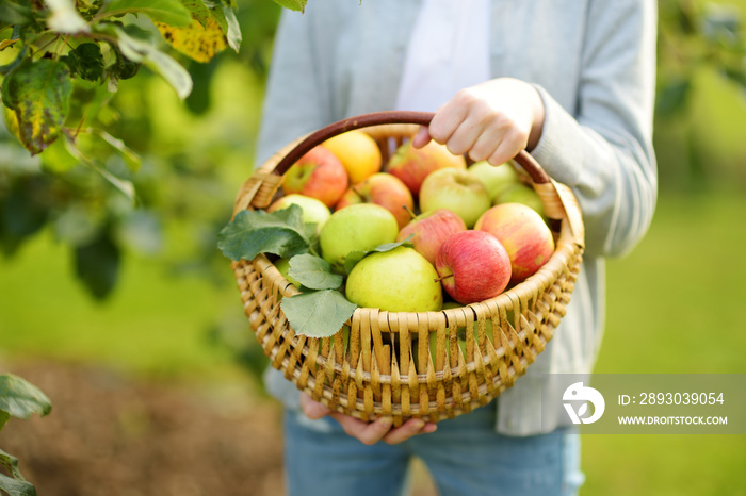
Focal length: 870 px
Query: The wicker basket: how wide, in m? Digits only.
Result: 0.243
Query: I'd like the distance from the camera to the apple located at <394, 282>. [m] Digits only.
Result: 0.685
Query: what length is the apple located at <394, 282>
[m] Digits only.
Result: 0.074
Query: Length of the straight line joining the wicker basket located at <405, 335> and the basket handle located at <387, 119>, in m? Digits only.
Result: 0.178
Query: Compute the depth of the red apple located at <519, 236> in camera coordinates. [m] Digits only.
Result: 0.700
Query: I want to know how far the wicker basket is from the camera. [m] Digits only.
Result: 0.633
